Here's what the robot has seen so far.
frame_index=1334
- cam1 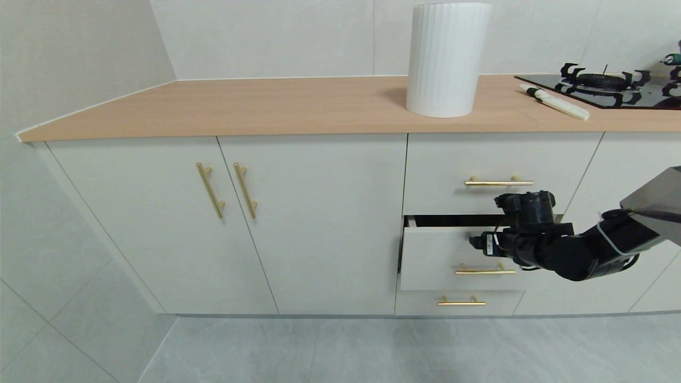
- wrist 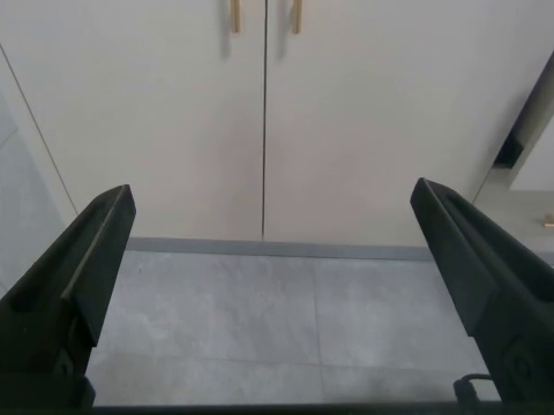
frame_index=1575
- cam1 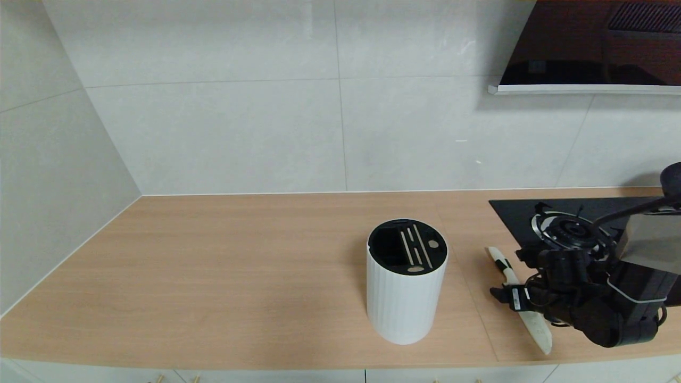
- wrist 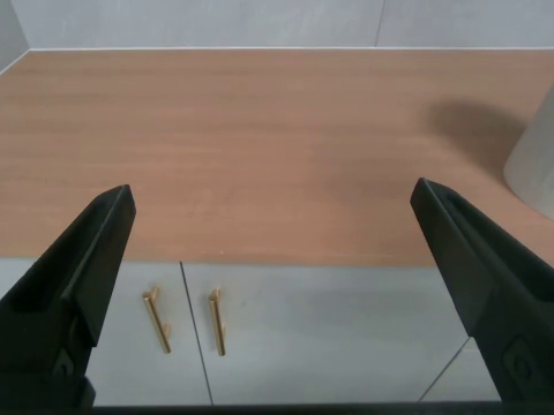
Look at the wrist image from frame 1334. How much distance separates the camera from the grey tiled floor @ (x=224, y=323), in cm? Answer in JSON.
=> {"answer_cm": 87}
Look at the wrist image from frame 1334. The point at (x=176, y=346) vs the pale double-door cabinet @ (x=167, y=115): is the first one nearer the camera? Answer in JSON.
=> {"answer": false}
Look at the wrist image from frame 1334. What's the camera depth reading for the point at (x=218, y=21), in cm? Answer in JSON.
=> {"answer_cm": 55}
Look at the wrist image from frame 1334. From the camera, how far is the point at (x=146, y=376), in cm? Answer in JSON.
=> {"answer_cm": 77}
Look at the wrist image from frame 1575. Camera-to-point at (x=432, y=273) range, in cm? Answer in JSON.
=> {"answer_cm": 45}
